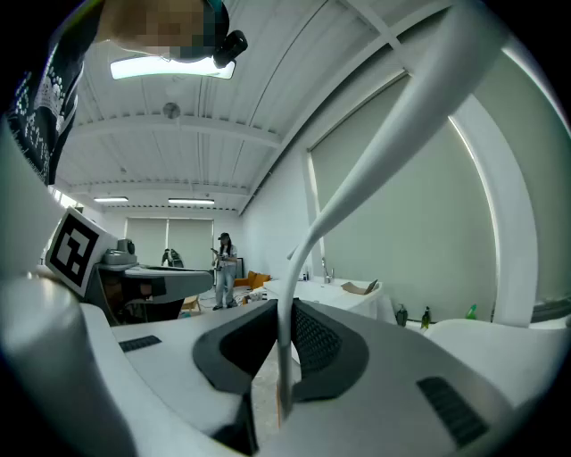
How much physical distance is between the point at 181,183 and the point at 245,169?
1.763 m

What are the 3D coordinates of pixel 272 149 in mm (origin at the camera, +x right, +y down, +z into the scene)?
(-235, -1440, 2202)

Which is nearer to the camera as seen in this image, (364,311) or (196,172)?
(364,311)

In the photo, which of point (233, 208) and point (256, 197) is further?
point (233, 208)

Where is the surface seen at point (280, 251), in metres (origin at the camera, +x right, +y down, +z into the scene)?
(-0.082, 0.353, 2.157)

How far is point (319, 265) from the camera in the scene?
1.495m

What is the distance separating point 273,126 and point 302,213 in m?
1.441

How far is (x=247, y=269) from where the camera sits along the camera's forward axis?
4.147m

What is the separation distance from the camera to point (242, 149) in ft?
7.025

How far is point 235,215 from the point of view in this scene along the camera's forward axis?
16.631 ft

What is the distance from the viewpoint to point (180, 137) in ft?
5.022

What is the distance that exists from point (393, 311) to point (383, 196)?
2.934 feet

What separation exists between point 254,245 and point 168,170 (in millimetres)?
2745

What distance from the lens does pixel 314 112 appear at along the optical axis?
1.460 m

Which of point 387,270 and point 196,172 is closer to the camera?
point 387,270

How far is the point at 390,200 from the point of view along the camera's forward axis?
2.942 feet

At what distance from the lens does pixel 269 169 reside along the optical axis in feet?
8.276

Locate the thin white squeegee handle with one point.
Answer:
(356, 170)
